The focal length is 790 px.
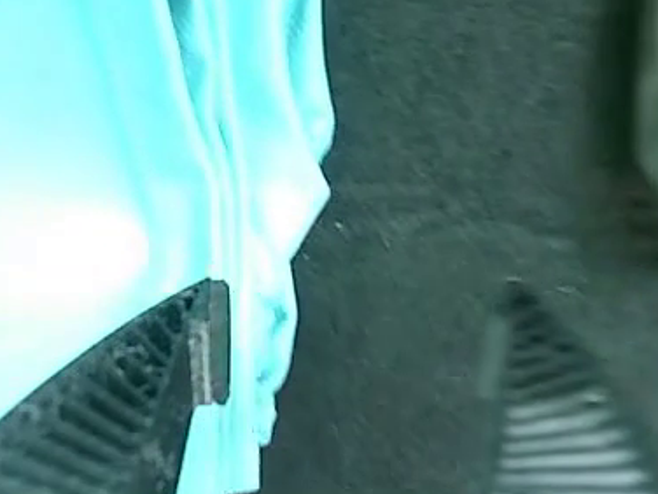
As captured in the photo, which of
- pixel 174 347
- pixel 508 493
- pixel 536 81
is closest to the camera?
pixel 508 493

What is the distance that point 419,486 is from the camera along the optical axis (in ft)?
0.69

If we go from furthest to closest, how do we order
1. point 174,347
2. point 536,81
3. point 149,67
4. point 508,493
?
point 536,81, point 149,67, point 174,347, point 508,493

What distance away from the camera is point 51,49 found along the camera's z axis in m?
0.15

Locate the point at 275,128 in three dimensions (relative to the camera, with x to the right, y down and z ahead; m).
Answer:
(-0.010, -0.023, 0.156)

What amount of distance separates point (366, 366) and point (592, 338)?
5.3cm

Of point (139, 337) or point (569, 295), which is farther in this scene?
point (569, 295)

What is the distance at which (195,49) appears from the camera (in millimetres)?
146

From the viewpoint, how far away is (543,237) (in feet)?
0.62

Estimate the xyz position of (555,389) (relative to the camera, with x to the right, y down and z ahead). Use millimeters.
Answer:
(28, 17, 103)

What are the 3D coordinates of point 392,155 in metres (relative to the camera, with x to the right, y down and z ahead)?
(0.015, -0.021, 0.182)

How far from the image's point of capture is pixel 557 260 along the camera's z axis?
0.19m

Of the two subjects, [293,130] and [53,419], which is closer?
[53,419]

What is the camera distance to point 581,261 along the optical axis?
0.19 metres

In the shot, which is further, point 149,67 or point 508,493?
point 149,67

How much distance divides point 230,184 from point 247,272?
17mm

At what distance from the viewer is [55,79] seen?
0.487 feet

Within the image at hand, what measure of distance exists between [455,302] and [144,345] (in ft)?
0.32

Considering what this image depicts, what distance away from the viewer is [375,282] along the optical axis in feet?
0.63

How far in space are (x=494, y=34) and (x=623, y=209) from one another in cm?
5.0

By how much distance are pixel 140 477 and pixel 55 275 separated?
0.07m

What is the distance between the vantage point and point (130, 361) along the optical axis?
11.0cm

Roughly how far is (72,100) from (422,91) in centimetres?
7.6
